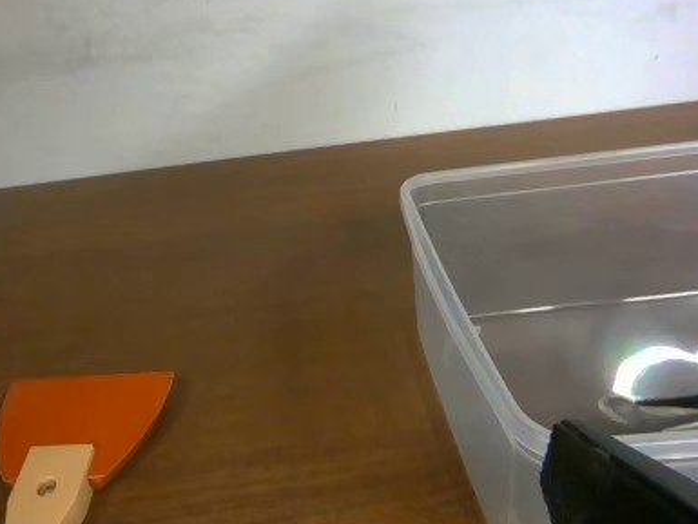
### Between the surface at <113, 374> and the surface at <62, 305>, how far is it (millimetres)?
95 mm

### between the surface at <425, 361> and the surface at <325, 122> which is further from camera
the surface at <325, 122>

### I'd like the distance from the camera to the surface at <8, 97>. Report lengths in millimetres.
535 mm

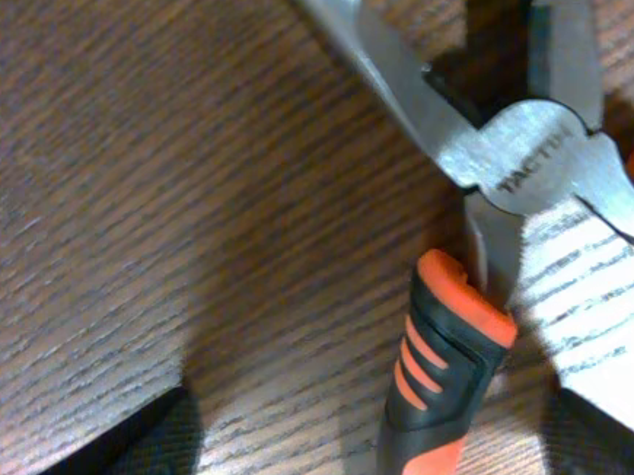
### Between the surface at <188, 2> and the surface at <378, 236>, how far is it (millimetres)?
48 mm

### between the surface at <265, 410> and the surface at <623, 54> which is further from camera
the surface at <265, 410>

### I'd like the distance from the camera to the surface at <188, 2>. Report lengths in millimetres.
74 mm

